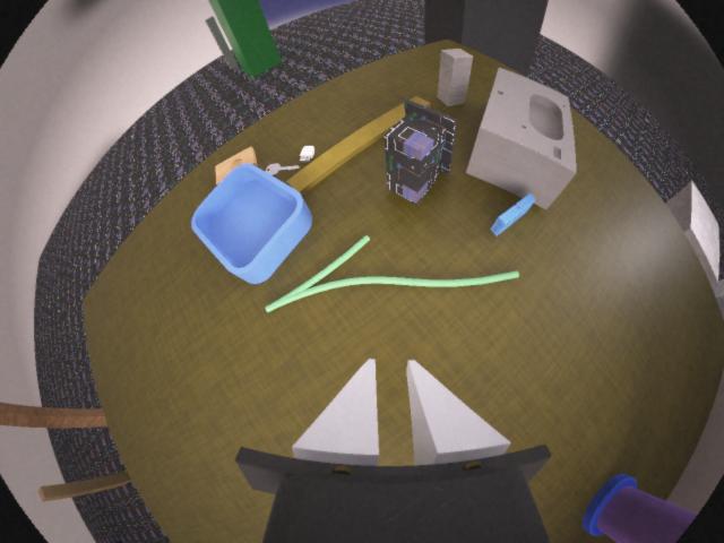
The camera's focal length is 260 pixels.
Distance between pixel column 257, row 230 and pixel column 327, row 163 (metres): 0.121
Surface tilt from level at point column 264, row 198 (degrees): 0
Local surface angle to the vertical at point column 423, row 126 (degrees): 90
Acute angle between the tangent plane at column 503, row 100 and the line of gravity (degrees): 88
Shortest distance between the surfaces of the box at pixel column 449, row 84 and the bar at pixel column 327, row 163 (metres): 0.028
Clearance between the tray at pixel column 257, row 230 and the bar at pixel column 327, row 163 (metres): 0.007
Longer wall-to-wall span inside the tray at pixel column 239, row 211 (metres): 0.125
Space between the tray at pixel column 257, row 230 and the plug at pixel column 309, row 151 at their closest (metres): 0.049
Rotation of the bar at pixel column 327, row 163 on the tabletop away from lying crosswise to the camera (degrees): 42
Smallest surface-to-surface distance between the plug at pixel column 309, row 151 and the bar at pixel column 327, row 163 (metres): 0.008
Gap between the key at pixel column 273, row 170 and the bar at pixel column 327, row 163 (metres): 0.011
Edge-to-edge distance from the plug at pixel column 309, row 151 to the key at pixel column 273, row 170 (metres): 0.006
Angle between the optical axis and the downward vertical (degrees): 20
